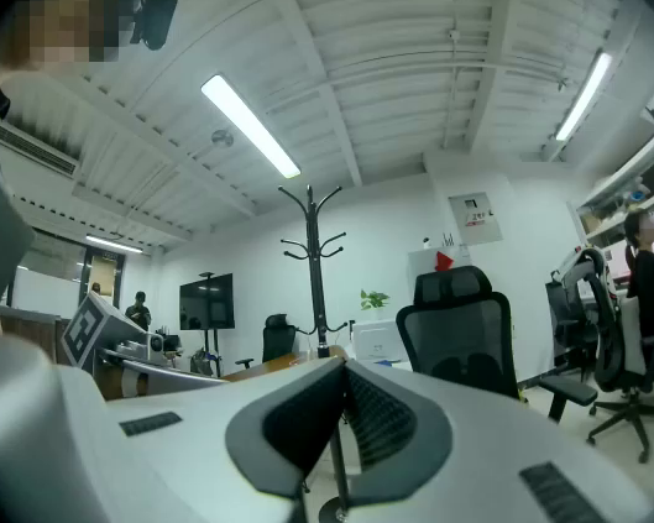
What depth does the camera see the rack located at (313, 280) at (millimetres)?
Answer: Roughly 781 millimetres.
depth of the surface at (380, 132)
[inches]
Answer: Around 69.3 inches.
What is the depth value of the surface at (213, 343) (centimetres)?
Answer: Roughly 237.6 centimetres from the viewpoint.
